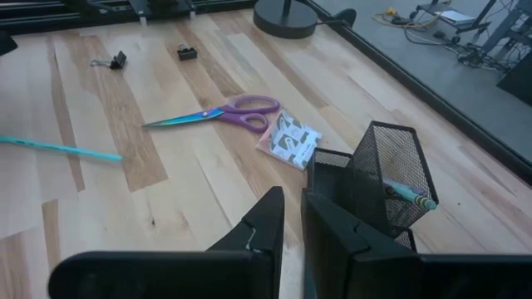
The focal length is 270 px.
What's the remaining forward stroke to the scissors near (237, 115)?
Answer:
0.316 m
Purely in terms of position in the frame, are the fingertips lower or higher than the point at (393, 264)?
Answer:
higher
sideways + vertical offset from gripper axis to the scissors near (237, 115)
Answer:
0.058 m left, 0.040 m down
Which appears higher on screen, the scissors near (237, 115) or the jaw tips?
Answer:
the scissors near (237, 115)
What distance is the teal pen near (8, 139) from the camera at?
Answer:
0.340 m
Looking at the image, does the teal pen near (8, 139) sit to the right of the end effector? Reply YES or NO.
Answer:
NO
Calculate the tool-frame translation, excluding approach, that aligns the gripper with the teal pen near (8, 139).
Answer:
0.340 m left, 0.050 m down
